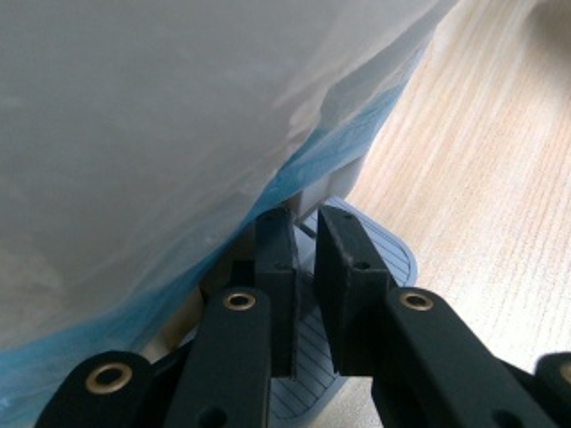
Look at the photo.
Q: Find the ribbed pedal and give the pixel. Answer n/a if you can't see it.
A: (x=395, y=257)
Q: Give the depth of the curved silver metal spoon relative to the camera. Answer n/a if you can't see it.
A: n/a
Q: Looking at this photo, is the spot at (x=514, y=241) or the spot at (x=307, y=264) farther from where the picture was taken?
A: The spot at (x=514, y=241).
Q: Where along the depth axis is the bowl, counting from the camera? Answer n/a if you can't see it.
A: n/a
